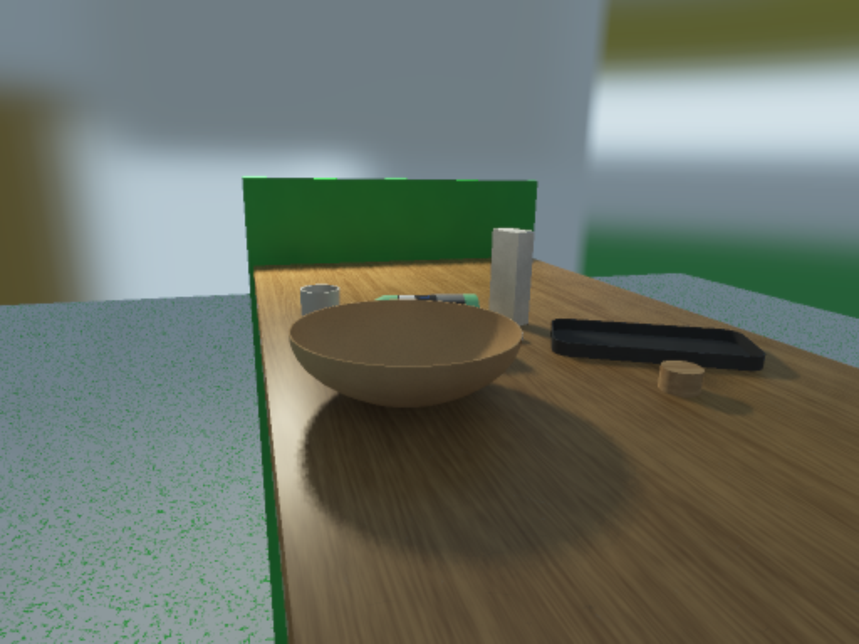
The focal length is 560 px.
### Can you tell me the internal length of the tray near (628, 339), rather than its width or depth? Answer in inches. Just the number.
8.4

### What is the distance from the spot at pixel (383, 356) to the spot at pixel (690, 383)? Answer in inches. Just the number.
11.3

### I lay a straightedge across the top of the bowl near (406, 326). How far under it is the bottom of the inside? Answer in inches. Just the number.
2.1

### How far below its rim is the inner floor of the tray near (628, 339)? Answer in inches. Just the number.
0.6

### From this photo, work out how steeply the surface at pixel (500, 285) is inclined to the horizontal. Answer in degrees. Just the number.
90

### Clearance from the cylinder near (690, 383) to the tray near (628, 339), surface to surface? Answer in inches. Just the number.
2.0

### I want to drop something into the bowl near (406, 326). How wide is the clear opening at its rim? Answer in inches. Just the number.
7.8

